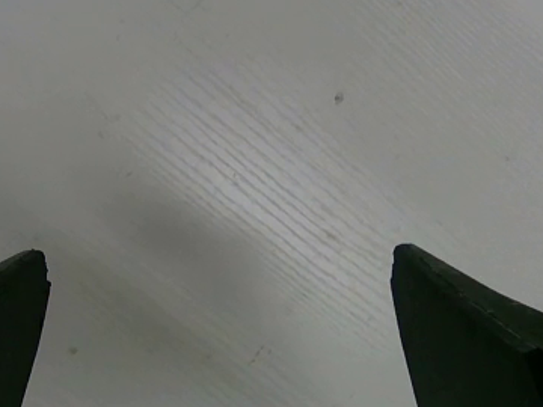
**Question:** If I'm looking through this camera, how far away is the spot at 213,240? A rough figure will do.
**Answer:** 0.25 m

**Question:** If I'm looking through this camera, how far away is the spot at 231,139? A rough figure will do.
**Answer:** 0.25 m

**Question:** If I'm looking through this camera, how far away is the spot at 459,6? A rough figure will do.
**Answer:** 0.28 m

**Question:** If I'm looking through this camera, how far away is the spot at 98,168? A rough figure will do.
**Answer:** 0.24 m

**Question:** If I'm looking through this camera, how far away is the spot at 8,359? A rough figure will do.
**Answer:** 0.12 m

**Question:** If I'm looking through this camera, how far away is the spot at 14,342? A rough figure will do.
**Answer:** 0.13 m

